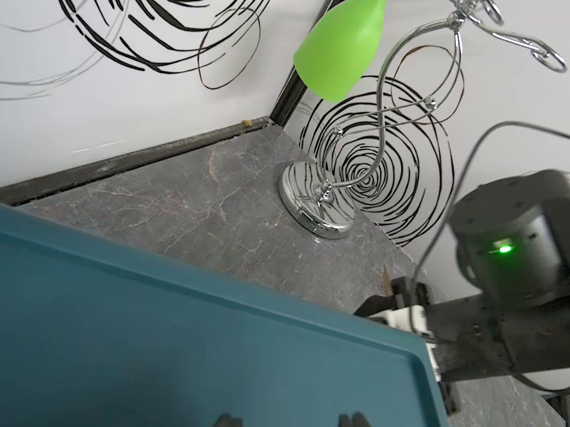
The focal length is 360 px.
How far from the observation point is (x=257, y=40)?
0.56m

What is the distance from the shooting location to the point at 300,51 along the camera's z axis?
1.466ft

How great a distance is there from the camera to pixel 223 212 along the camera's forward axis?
492 millimetres

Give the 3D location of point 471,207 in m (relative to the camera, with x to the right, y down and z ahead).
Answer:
(0.122, -0.003, 0.236)

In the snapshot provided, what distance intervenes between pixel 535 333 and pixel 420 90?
484mm

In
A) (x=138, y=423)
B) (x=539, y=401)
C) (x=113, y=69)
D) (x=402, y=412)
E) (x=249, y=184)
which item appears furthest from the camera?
(x=539, y=401)

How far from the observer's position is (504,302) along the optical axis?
225 mm

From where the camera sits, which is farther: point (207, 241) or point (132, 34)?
point (207, 241)

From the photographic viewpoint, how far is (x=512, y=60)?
1.784ft

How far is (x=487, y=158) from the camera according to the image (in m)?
0.60

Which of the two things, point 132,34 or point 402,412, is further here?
point 132,34

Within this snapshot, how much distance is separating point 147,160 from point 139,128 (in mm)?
41

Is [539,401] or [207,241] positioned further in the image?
[539,401]

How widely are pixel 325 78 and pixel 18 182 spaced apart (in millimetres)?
358

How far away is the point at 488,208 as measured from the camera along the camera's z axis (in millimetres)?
226

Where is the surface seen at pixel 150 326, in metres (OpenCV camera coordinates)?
(-0.042, 0.033, 0.113)

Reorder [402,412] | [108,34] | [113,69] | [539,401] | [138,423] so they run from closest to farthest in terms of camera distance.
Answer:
1. [138,423]
2. [402,412]
3. [108,34]
4. [113,69]
5. [539,401]

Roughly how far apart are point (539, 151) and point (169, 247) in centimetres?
56.0

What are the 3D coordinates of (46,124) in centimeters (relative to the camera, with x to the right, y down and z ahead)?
(-24.5, -8.5, 37.8)

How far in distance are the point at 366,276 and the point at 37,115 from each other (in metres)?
0.46

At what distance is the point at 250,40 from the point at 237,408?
530mm

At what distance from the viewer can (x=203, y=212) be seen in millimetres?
474

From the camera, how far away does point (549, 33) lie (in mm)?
510
